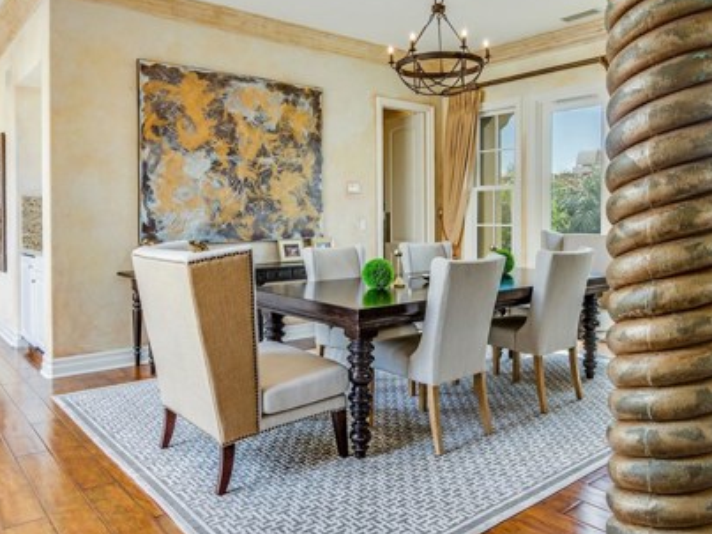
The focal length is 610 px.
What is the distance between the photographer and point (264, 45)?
5415 millimetres

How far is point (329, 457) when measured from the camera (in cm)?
298

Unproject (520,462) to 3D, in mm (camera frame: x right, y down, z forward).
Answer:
(767, 903, 2854)

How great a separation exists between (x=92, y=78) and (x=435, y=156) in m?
3.66

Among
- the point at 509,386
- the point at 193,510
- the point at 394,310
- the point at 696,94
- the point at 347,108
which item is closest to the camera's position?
the point at 696,94

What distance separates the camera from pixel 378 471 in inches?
110

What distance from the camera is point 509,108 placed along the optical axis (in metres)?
6.27

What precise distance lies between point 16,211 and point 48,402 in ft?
7.86

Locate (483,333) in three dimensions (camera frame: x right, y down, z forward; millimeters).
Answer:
(658, 338, 3137)

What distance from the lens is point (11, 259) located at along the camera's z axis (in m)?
5.85

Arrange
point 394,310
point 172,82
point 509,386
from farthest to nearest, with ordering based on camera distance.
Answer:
point 172,82 > point 509,386 > point 394,310

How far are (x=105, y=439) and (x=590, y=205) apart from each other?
4.49 m

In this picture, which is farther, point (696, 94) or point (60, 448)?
point (60, 448)

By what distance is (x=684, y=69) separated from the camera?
0.87m

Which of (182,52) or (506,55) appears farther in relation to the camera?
(506,55)

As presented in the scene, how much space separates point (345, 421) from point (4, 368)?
3210 mm

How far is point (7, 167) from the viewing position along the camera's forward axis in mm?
5764

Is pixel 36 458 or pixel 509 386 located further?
pixel 509 386

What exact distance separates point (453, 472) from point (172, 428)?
1.39 m

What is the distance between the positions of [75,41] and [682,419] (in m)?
4.77

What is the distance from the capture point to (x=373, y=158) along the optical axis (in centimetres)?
625

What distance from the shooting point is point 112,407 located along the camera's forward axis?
12.4 ft

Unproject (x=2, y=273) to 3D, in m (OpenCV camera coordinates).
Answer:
(-3.46, 0.05, 6.29)
